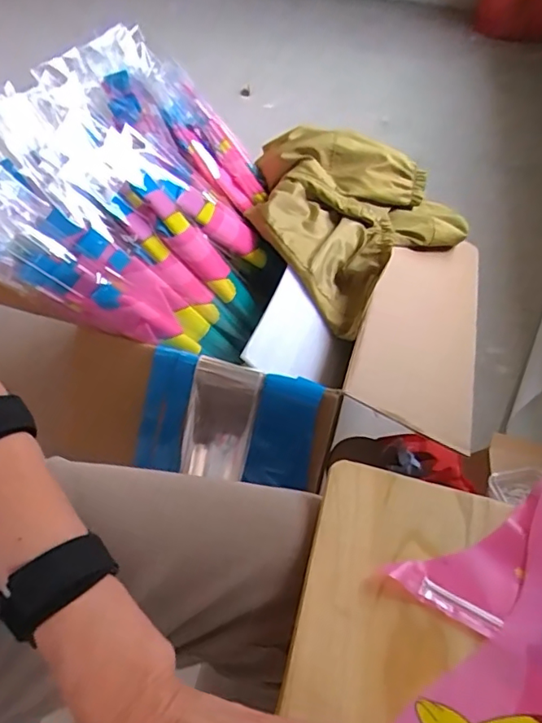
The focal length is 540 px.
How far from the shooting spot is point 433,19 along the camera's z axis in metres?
2.08

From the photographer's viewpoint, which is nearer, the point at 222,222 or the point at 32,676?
the point at 32,676

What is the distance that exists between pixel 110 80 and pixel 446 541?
2.562ft

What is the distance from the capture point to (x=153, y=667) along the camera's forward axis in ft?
0.92

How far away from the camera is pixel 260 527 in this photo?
1.426 feet

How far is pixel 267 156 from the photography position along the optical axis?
1029 mm

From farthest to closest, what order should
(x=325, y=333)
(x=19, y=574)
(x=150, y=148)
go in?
(x=325, y=333), (x=150, y=148), (x=19, y=574)

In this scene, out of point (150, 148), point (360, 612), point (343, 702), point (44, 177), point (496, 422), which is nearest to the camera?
point (343, 702)

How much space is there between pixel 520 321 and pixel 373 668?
48.73 inches

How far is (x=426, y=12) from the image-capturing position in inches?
80.91

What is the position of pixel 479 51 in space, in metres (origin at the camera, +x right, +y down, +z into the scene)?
(0.762, -1.130, 1.967)

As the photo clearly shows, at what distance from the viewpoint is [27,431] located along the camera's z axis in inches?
12.36

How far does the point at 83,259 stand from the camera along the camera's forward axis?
681 millimetres

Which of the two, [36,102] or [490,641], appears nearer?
[490,641]

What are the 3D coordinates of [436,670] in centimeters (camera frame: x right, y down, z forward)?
(11.1, 20.7, 36.1)

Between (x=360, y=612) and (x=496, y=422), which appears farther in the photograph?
(x=496, y=422)

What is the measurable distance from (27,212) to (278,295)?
14.17 inches

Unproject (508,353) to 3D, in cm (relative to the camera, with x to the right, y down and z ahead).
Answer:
(56.6, -1.8, 128.6)

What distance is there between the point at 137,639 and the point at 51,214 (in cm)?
55.6

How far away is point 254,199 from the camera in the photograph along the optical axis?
985mm

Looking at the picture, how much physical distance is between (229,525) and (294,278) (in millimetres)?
512

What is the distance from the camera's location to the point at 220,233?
874mm

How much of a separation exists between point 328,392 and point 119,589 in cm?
44.9
